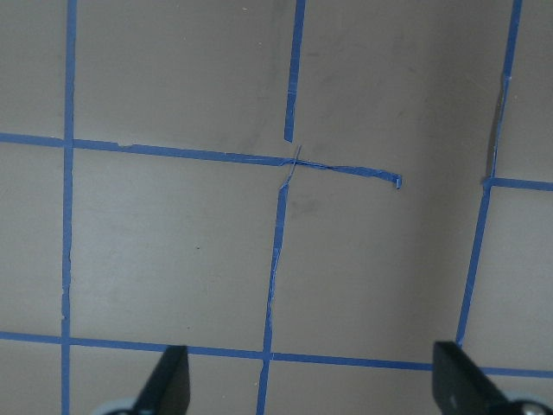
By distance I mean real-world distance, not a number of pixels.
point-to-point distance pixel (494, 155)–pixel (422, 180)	8.8 cm
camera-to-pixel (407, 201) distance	47.0 cm
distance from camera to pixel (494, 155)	46.3 cm
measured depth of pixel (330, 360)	50.2 cm
